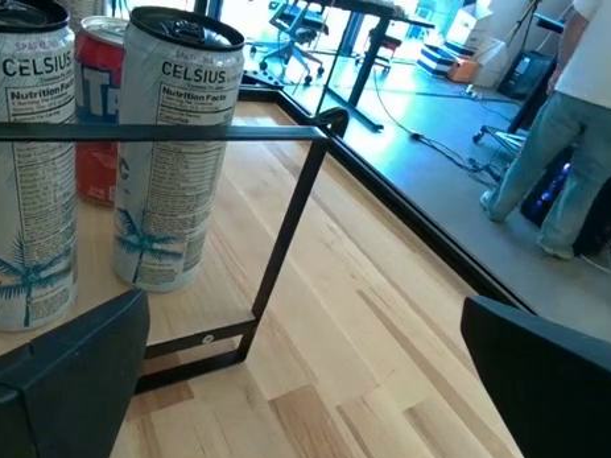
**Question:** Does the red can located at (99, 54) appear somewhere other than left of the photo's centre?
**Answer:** no

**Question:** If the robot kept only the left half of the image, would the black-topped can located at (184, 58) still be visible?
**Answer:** yes

